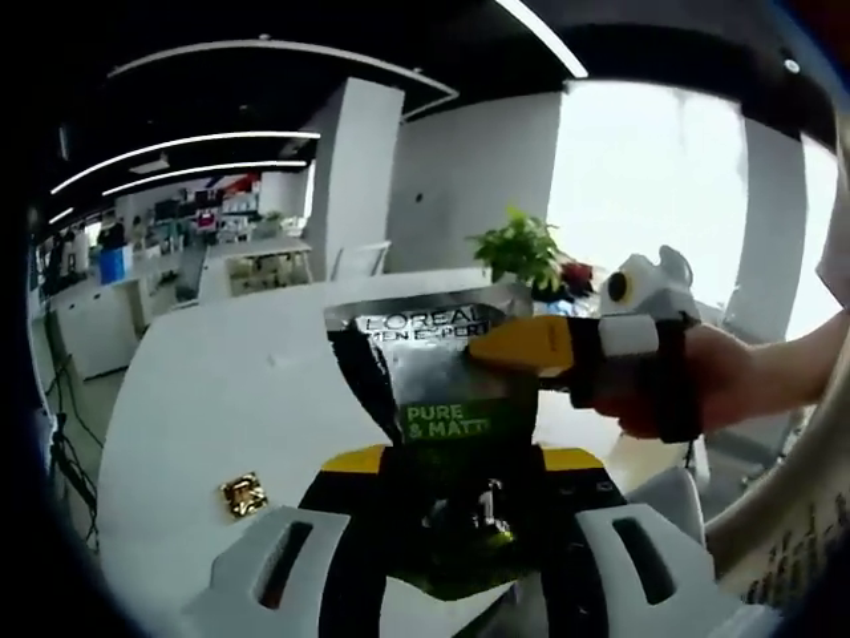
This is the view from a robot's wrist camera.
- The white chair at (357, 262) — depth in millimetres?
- Approximately 1324 mm
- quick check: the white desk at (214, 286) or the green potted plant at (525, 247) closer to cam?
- The green potted plant
